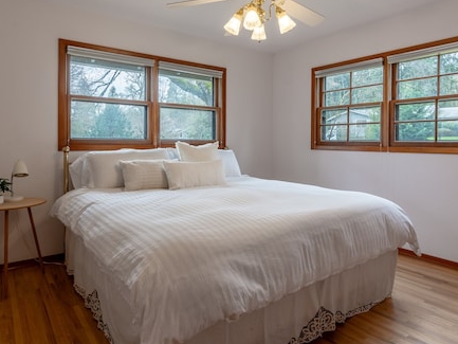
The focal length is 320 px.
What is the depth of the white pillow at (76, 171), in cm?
300.6
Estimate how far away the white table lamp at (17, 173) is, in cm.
271.0
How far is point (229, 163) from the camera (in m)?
3.644
